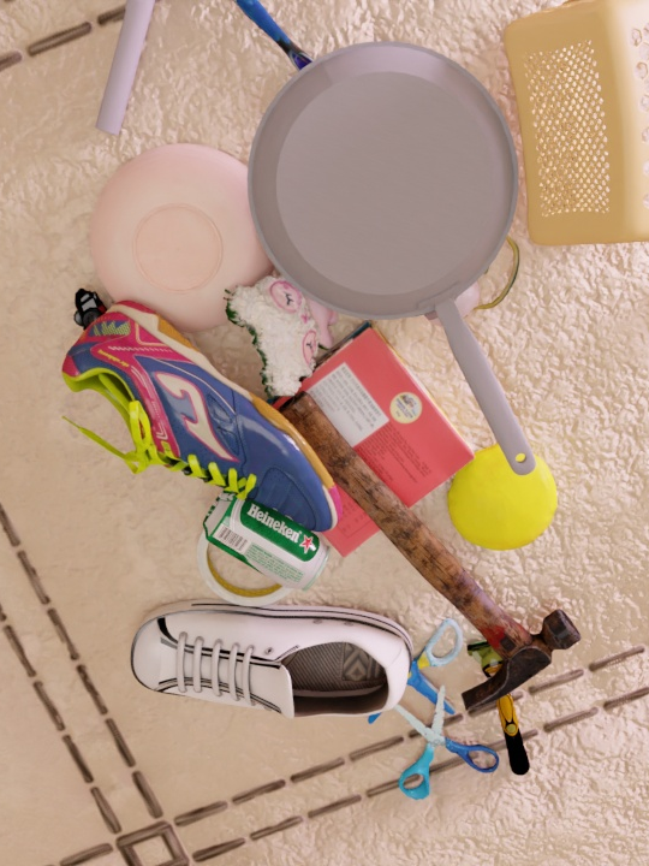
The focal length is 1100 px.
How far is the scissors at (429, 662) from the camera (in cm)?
99.4
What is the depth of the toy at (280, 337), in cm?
86.1
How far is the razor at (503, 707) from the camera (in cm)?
100.4
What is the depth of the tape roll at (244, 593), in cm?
95.2
